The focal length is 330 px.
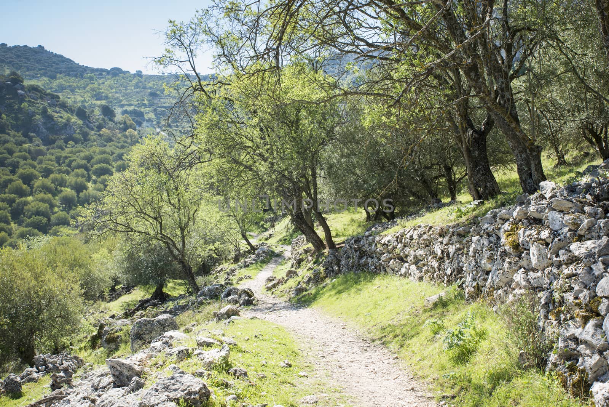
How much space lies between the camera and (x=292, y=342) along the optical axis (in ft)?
31.9

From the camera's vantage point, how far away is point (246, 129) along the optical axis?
20.3m

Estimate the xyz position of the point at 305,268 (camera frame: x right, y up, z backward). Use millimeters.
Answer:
(90, -4354, -22281)

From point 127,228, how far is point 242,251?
23.2m

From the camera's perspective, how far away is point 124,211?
22.1 metres

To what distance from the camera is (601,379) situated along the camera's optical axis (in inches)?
153

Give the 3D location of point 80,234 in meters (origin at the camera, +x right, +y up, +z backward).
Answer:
(-50.33, -6.88, -74.19)

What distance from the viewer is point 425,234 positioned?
10914 mm

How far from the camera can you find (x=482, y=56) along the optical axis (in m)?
8.41

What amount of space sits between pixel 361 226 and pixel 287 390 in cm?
2201

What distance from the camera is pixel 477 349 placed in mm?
5973

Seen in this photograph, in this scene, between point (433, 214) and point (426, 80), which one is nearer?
point (426, 80)

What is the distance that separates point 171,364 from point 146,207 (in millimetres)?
20102

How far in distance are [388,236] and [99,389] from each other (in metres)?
10.9

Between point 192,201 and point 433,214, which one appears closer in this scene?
point 433,214

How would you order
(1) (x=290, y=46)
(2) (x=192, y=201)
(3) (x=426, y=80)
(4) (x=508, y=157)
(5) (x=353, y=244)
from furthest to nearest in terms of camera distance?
1. (2) (x=192, y=201)
2. (4) (x=508, y=157)
3. (5) (x=353, y=244)
4. (3) (x=426, y=80)
5. (1) (x=290, y=46)

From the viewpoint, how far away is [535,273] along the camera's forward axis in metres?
5.66

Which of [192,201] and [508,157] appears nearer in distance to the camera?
[508,157]

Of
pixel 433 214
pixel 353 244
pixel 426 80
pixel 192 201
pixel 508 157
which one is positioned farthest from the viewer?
pixel 192 201

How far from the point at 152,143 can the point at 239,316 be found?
16537 millimetres

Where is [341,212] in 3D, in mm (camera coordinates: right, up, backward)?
(4124, -1036, -36688)

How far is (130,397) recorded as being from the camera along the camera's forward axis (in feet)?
15.9

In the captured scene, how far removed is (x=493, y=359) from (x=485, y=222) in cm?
339
